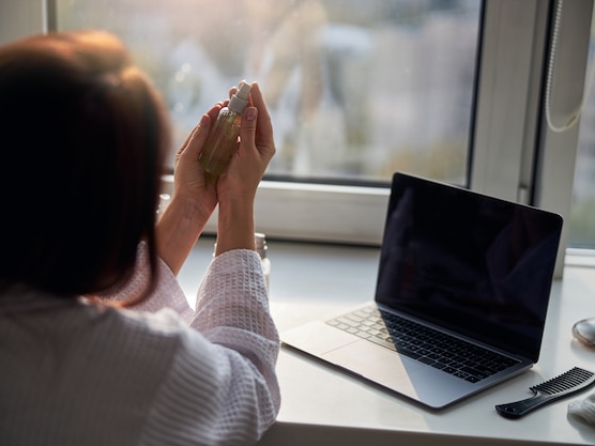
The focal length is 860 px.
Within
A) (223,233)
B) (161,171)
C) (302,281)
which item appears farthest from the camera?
(302,281)

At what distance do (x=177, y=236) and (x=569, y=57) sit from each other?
0.71 meters

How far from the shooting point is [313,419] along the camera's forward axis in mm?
947

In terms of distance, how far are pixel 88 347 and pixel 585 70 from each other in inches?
37.9

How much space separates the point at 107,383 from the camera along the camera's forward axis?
0.80 meters

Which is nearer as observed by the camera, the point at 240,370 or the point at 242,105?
the point at 240,370

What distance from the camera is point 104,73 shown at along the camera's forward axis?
816 millimetres

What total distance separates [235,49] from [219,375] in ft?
2.71

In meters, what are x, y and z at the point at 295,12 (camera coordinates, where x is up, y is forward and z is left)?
(0.37, 1.52, 0.00)

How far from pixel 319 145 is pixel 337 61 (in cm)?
16

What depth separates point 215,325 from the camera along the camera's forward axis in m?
0.96

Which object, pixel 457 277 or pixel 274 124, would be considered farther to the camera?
pixel 274 124

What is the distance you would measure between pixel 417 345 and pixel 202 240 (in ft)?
1.88

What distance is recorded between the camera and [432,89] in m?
1.54

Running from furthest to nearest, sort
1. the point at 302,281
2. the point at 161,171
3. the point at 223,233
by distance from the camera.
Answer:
the point at 302,281 → the point at 223,233 → the point at 161,171

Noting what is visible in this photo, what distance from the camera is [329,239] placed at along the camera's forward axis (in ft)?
5.19

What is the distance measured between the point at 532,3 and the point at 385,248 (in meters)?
0.50

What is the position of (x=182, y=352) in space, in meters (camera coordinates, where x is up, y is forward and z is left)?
(-0.12, 0.83, 0.11)

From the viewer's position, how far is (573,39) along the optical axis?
138 cm

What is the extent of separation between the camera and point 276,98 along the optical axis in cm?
156

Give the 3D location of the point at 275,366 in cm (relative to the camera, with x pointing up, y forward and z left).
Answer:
(-17, 104, 3)

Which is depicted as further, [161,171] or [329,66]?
[329,66]

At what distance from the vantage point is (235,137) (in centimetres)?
112
